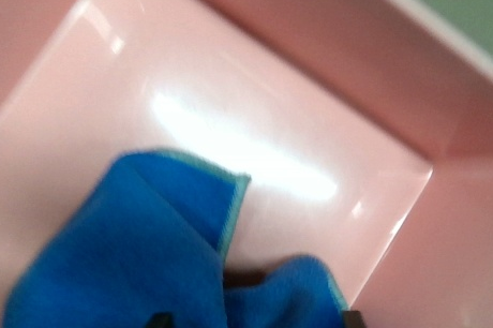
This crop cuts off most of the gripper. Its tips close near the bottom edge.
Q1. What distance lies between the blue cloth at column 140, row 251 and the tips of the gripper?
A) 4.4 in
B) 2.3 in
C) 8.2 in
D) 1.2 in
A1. B) 2.3 in

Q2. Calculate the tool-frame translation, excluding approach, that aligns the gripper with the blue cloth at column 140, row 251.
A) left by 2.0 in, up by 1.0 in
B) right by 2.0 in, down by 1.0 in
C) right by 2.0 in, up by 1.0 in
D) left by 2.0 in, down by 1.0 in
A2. A) left by 2.0 in, up by 1.0 in

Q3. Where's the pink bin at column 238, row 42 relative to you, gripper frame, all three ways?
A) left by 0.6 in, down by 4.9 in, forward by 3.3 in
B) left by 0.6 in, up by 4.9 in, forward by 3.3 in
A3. B) left by 0.6 in, up by 4.9 in, forward by 3.3 in

